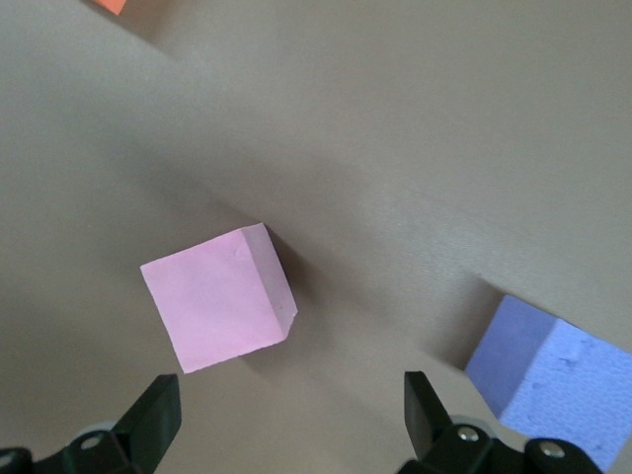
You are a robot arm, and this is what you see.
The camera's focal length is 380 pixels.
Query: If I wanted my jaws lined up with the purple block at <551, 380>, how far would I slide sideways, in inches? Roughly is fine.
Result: right: 5
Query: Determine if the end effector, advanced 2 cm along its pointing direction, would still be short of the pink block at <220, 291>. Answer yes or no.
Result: Yes.
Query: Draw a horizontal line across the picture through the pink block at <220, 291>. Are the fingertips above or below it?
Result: Below.
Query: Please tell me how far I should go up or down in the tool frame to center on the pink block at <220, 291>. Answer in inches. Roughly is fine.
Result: up: 1
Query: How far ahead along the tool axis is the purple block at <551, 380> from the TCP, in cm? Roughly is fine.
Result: 2
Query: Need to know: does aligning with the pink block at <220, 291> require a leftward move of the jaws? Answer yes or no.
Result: Yes.
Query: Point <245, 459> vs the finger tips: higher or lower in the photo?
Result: Lower.
